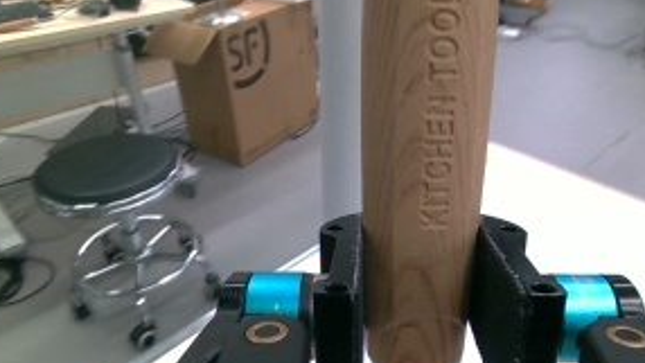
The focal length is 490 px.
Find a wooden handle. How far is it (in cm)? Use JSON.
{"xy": [429, 14], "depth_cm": 8.0}
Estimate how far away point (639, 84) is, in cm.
287.5
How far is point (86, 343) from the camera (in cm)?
129.0
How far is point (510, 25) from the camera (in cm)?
364.8
